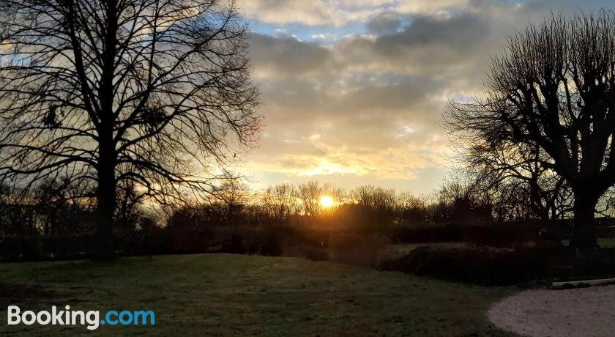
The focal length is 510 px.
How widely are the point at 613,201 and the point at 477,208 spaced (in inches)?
389

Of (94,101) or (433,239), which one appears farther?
(433,239)

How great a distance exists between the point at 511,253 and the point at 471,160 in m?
11.3

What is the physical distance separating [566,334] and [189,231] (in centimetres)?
1861

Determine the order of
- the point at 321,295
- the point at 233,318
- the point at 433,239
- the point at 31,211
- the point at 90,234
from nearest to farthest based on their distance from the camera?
the point at 233,318, the point at 321,295, the point at 31,211, the point at 90,234, the point at 433,239

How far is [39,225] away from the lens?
21094 millimetres

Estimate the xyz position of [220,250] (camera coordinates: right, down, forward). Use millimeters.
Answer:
(-4417, 4158, 25562)

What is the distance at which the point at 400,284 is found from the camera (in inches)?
549

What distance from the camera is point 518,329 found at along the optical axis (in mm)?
8594

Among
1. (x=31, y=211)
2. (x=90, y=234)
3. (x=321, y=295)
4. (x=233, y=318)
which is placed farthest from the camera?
(x=90, y=234)

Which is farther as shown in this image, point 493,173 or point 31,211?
point 493,173

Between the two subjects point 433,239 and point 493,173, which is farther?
point 433,239

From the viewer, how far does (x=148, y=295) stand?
38.8 feet

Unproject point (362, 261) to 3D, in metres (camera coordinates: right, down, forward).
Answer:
(2.12, 3.56, 19.45)

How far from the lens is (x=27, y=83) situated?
17.9 m

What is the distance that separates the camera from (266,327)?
27.9 feet

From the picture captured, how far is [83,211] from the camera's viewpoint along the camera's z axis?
766 inches

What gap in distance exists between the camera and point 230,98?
20344 millimetres

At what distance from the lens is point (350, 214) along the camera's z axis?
5803 centimetres

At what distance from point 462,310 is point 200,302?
5.52 m

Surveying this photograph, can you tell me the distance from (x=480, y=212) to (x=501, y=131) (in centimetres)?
1072

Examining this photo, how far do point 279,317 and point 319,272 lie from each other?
7.52 meters

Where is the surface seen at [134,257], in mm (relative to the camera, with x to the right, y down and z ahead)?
(-7267, 3733, 21250)
